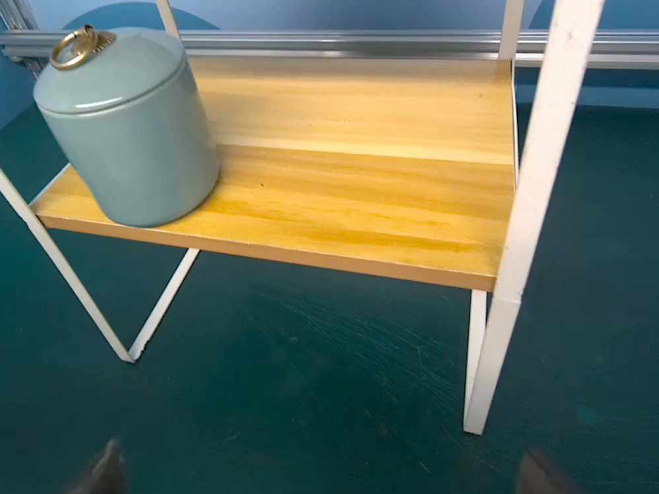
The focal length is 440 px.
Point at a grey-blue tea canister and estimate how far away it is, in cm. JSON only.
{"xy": [115, 90], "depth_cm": 21.7}
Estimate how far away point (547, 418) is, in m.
0.323
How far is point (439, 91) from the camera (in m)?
0.323
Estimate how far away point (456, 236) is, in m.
0.229
